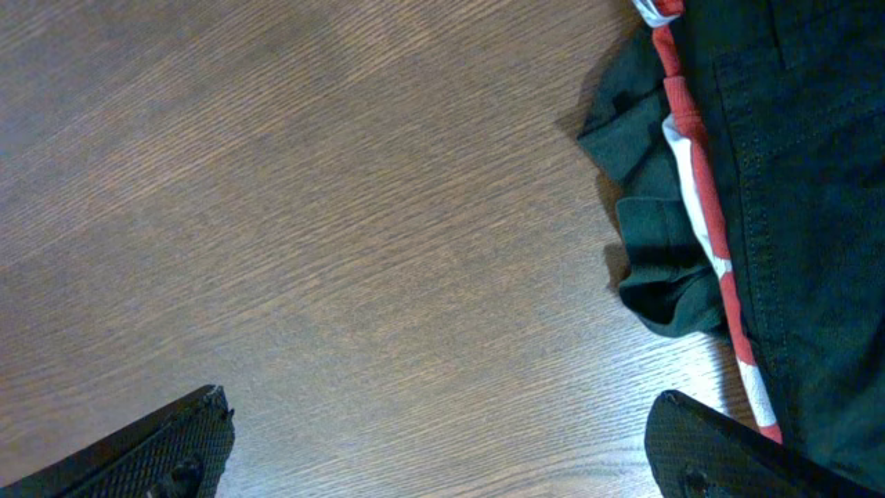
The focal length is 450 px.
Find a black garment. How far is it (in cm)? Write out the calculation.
Pixel: (668, 289)
Edges: (611, 66), (680, 334)
Span in the image = sqrt((680 - 611)^2 + (334 - 66)^2) = 277 px
Real span: about 14.5 cm
Distance from the camera = focal length * real span / span in the image = 450 * 14.5 / 277 = 23.6 cm
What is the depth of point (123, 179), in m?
0.280
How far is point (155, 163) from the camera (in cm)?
27.6
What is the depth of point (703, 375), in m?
0.257
